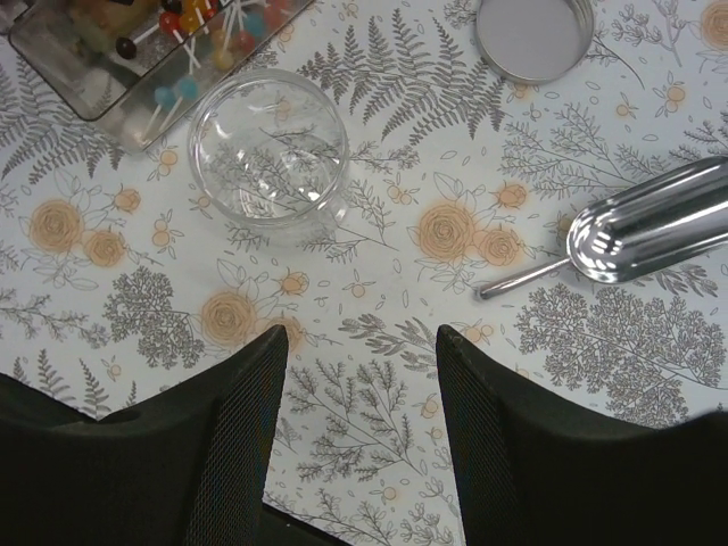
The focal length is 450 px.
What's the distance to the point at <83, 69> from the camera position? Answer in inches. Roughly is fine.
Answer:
13 inches.
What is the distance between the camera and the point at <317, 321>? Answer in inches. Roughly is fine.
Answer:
13 inches.
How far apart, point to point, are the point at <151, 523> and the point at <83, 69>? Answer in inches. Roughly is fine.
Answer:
15 inches.
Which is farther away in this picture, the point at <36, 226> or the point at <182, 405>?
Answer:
The point at <36, 226>.
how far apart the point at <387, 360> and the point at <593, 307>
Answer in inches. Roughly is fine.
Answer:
6 inches.
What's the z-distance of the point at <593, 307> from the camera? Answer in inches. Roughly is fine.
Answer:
13 inches.
